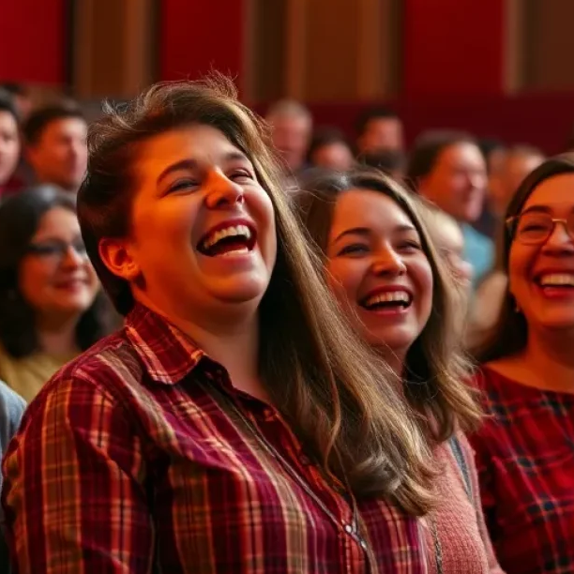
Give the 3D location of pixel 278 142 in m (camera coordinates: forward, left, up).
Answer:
(6.20, 0.04, 0.61)

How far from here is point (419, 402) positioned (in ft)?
7.44

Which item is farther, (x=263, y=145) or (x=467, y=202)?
(x=467, y=202)

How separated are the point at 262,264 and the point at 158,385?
0.77 feet

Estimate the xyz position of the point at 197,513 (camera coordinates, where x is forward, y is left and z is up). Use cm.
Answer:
(166, 10, -25)

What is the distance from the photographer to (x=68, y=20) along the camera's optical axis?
877cm

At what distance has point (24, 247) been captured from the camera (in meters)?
3.31

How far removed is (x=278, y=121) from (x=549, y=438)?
13.0 feet

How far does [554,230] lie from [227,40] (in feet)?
19.1

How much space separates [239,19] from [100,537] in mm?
6772

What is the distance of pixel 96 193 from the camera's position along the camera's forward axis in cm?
197

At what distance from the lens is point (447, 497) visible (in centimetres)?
205

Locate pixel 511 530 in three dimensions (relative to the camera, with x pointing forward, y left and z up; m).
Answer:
(2.35, -0.35, -0.38)

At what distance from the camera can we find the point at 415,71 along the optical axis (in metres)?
7.55

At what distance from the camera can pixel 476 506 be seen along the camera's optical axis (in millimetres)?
2151

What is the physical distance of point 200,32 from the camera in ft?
27.4

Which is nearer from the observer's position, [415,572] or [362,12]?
[415,572]

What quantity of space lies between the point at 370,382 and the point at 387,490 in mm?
198

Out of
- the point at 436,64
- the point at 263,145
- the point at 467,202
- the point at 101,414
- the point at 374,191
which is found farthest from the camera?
the point at 436,64

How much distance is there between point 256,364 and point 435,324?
1.79 ft

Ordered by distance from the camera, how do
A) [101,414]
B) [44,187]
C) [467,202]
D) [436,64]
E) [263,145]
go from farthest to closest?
1. [436,64]
2. [467,202]
3. [44,187]
4. [263,145]
5. [101,414]

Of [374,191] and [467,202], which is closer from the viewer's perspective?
[374,191]

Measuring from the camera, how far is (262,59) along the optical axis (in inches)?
322
